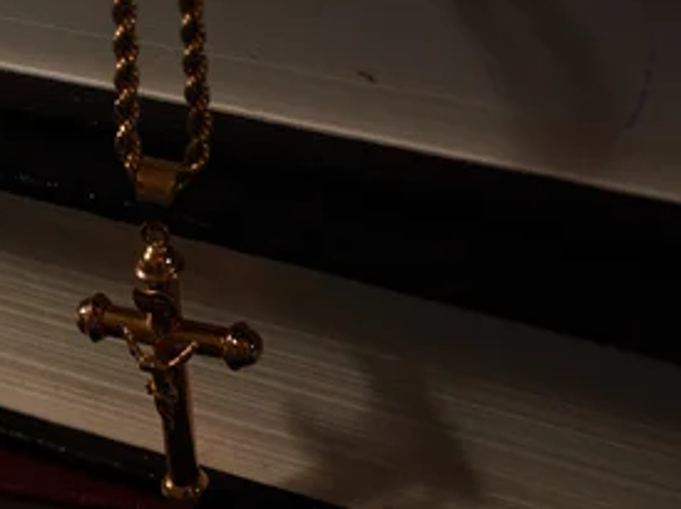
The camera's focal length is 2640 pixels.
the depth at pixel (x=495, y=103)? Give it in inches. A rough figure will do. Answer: 15 in.
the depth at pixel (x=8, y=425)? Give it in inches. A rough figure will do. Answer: 17 in.
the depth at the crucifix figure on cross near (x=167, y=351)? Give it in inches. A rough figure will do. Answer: 16 in.
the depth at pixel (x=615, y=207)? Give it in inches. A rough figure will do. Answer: 15 in.
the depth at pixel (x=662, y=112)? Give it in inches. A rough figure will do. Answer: 14 in.
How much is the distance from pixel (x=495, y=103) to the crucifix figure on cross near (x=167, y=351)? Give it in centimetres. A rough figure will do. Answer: 6 cm.
